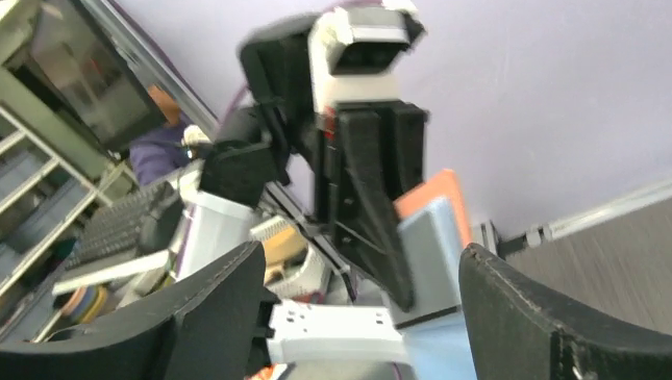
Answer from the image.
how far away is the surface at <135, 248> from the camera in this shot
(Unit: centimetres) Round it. The depth is 69 cm.
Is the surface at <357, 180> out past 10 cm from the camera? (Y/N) Y
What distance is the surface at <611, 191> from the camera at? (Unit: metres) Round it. That's 0.73 m.
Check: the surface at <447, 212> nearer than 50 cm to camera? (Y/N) Y
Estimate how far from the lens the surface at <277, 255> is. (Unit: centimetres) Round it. Close to 103 cm.
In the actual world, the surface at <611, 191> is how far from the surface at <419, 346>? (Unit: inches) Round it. I get 25 in.
